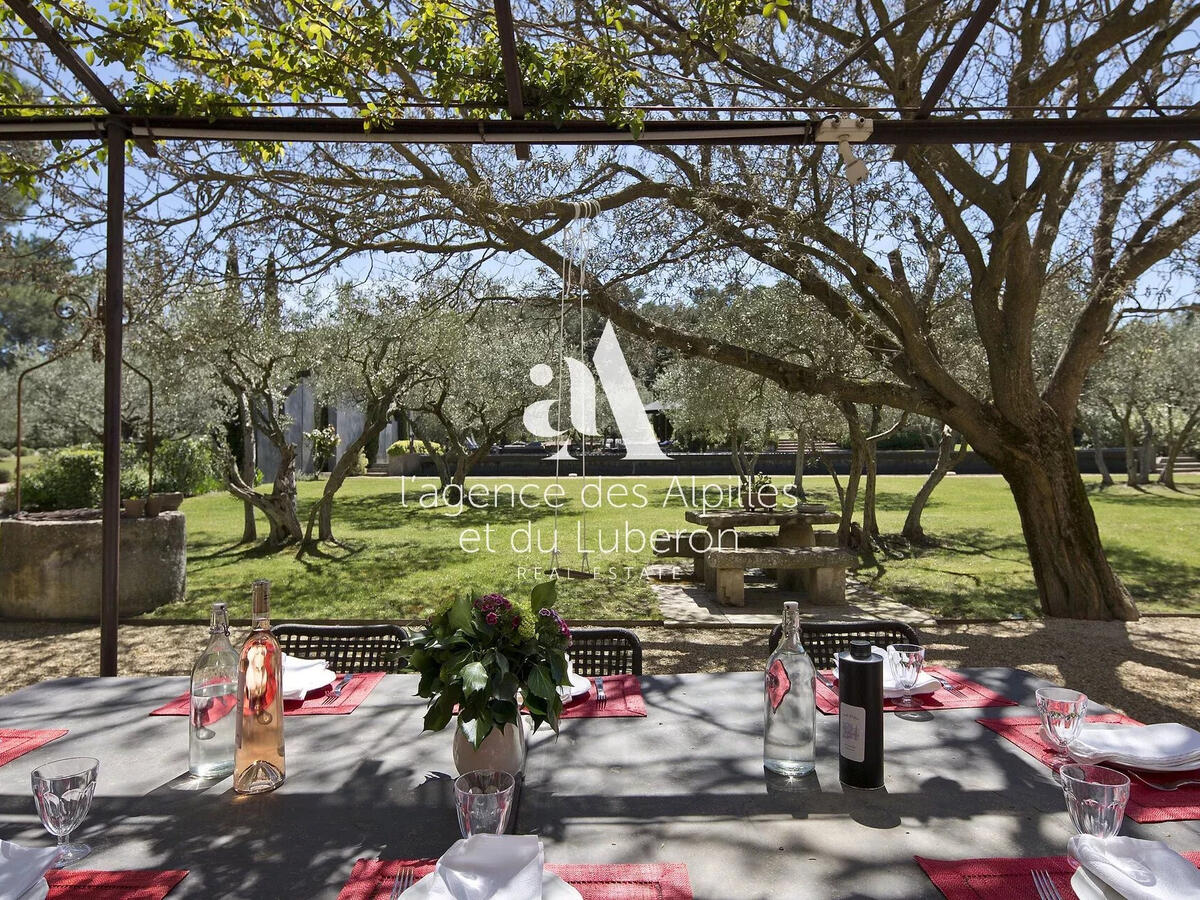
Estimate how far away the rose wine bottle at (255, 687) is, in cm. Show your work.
Edge pixels: (259, 580), (258, 794)
Actual size: about 38.0 cm
Size in the image = sqrt((259 - 258)^2 + (794 - 580)^2) = 214 px
Focal length: about 810 px
Distance from the camera = focal length * actual size / size in the image = 810 * 38.0 / 214 = 143.8 cm
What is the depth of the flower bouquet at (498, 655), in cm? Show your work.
Edge pixels: (474, 595), (475, 749)
Actual size: about 26.8 cm
Size in the image = sqrt((475 - 474)^2 + (749 - 595)^2) = 154 px
Distance from the camera = focal length * actual size / size in the image = 810 * 26.8 / 154 = 141.0 cm
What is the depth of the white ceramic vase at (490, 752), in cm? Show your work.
Edge pixels: (452, 746), (524, 746)
Actual size: about 12.8 cm
Size in the image = 524 - 452 = 72 px
Distance from the camera = focal length * actual size / size in the image = 810 * 12.8 / 72 = 144.0 cm
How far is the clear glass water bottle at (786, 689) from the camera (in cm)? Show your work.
Edge pixels: (791, 601), (788, 778)
Actual size: about 32.4 cm
Size in the image = sqrt((791 - 788)^2 + (778 - 601)^2) = 177 px
Distance from the camera = focal length * actual size / size in the image = 810 * 32.4 / 177 = 148.3 cm
